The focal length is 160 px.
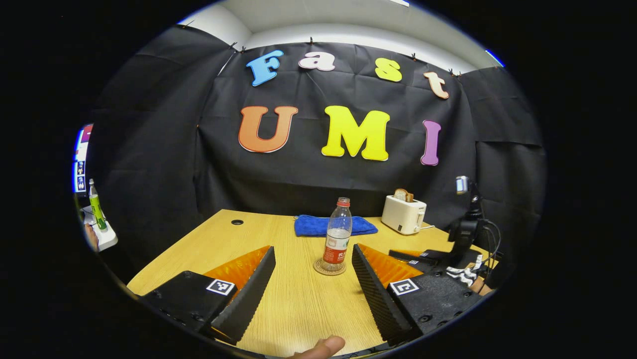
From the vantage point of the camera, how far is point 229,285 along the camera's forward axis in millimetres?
63

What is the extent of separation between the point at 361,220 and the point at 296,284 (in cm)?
47.7

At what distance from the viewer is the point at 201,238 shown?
38.6cm

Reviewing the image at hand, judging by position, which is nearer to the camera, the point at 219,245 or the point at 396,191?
the point at 219,245

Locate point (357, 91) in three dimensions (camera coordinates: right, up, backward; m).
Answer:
(0.210, 0.547, -0.701)

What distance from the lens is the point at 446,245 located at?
1.409 feet

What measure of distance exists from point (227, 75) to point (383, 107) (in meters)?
0.952

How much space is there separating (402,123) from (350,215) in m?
0.712

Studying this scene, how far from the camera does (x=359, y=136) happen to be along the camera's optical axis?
713 mm

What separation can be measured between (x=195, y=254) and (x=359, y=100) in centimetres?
97.4

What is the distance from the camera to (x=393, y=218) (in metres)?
0.644

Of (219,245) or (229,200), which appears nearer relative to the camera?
(219,245)

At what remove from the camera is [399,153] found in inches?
29.00

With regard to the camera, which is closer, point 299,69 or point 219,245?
point 219,245

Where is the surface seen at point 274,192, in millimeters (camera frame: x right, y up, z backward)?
(-200, -49, -720)

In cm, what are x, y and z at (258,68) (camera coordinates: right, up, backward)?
(-36.3, 79.2, -68.4)

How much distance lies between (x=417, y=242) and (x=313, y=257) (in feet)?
1.351

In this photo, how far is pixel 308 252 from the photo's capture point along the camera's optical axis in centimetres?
42.8

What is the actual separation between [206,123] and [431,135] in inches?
48.52

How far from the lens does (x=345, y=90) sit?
2.290 feet

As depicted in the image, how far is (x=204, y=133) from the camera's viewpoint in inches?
25.01
